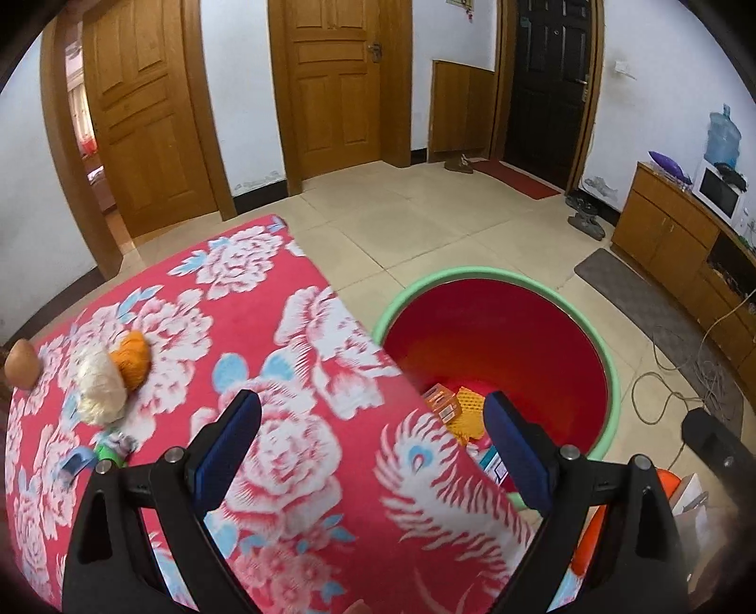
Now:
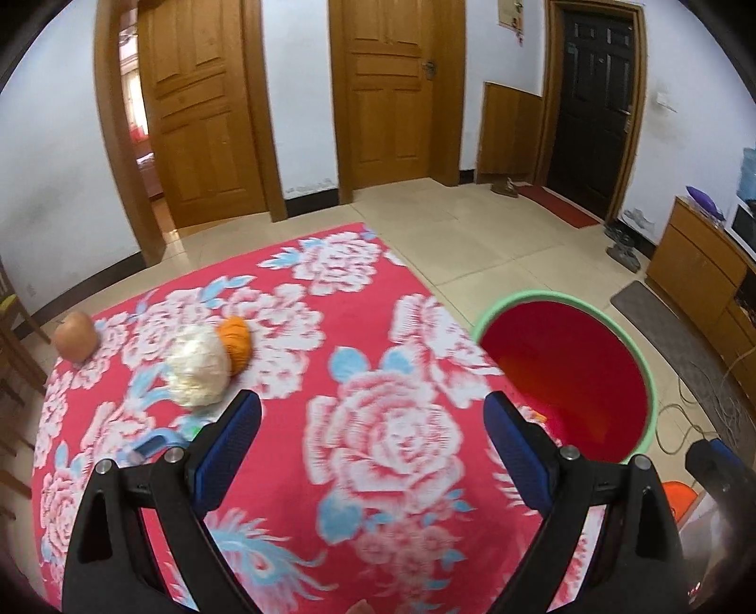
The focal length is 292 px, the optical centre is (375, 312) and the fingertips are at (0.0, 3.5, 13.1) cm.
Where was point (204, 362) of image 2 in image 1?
[94, 382]
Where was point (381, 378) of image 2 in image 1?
[259, 386]
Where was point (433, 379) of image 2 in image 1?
[315, 385]
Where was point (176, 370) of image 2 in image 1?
[79, 391]
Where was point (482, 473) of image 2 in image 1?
[367, 497]
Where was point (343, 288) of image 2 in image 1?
[238, 289]
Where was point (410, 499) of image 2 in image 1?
[283, 523]
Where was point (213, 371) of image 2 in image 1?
[105, 390]
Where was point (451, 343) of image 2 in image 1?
[341, 341]
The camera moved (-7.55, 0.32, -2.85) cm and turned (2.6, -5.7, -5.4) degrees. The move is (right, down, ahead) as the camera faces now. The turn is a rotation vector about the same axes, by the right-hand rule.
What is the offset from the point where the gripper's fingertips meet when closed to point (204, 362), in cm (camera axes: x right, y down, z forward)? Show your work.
Match in image 1: (94, 382)
Lens distortion: too large to triangulate
Depth ~ 18.4 cm
Right of the camera ~ -12.4 cm
Down from the camera ~ 3.6 cm
Offset = (right, down, depth) - fingertips = (-12.4, 3.6, 18.4) - (0.0, 3.5, 13.1) = (-12.4, 0.1, 5.3) cm
Would the fingertips close on that exact spot? no
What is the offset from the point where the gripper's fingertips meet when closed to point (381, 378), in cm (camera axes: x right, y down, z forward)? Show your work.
Match in image 1: (259, 386)
Lens distortion: too large to triangulate
Depth ~ 23.1 cm
Right of the camera = (x - centre x) * depth / focal length = (381 - 375) * 23.1 / 292 = 0.5 cm
Down from the camera = (y - centre y) * depth / focal length = (378 - 312) * 23.1 / 292 = 5.2 cm
Offset = (right, down, depth) - fingertips = (0.5, 5.2, 23.1) - (0.0, 3.5, 13.1) = (0.5, 1.7, 10.0) cm
Would the fingertips close on that exact spot? no
